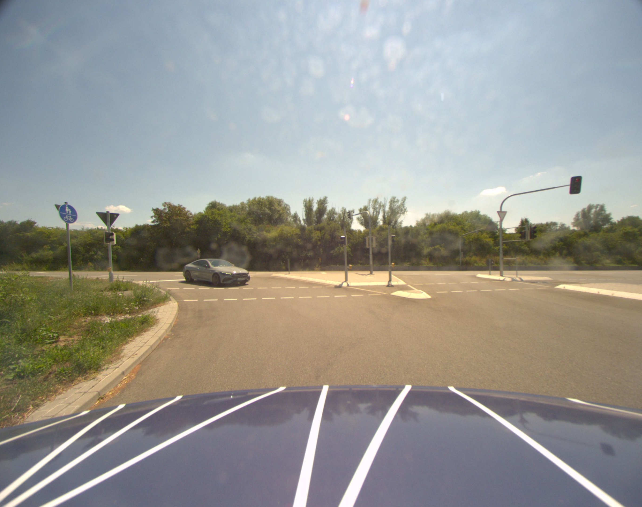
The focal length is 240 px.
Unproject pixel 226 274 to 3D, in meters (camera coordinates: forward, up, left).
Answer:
(12.84, -1.14, 4.94)

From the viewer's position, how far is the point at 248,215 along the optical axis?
4864 cm

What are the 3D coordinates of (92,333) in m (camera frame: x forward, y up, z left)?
(5.10, -1.67, 4.73)

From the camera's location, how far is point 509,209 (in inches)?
635

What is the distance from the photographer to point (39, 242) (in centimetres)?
4074

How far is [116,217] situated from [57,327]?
8.38 m

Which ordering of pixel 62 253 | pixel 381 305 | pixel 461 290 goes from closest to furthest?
pixel 381 305 → pixel 461 290 → pixel 62 253

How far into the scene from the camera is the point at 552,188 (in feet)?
50.3

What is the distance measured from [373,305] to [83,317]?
26.7 ft

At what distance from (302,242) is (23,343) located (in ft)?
117

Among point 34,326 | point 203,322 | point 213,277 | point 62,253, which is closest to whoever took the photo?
point 34,326

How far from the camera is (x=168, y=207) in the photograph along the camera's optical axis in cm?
3762

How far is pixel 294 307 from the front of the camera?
27.3ft

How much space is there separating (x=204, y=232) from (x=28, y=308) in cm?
3658

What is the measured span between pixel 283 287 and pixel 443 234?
3993 centimetres

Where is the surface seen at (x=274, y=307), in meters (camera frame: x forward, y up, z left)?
(8.42, -1.88, 1.61)

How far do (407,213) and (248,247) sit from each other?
1321 inches

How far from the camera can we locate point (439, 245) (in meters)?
40.5

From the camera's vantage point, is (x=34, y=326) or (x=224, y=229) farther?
(x=224, y=229)

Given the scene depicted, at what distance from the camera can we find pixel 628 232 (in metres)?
46.8

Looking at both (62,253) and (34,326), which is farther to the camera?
(62,253)

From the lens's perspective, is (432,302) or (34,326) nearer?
(34,326)

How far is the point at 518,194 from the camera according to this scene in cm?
1591
